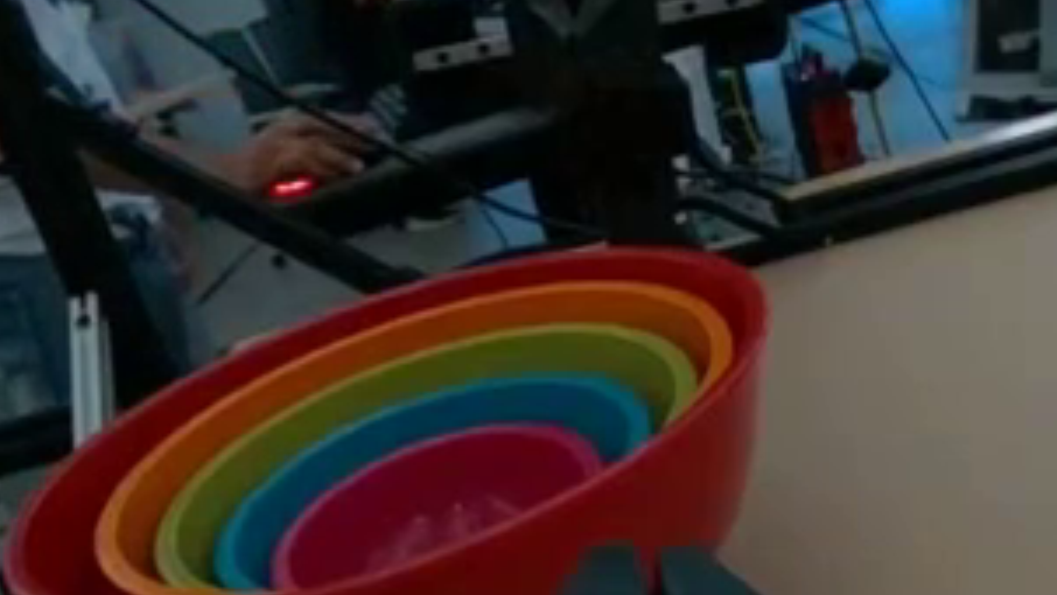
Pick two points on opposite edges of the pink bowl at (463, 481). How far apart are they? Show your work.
Physical size ≈ 11.3 cm
Edges: (274, 555), (582, 439)
Size in the image = √((582 - 274)² + (555 - 439)²) = 329 px
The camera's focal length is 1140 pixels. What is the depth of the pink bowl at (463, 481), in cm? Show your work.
Depth = focal length × physical size / size in the image = 1140 × 11.3 / 329 = 39.2 cm
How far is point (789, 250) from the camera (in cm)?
73.8
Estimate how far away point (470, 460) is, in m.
0.424
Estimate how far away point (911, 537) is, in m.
0.413
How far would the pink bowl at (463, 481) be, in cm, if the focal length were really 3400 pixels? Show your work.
Depth = focal length × physical size / size in the image = 3400 × 11.3 / 329 = 116.8 cm
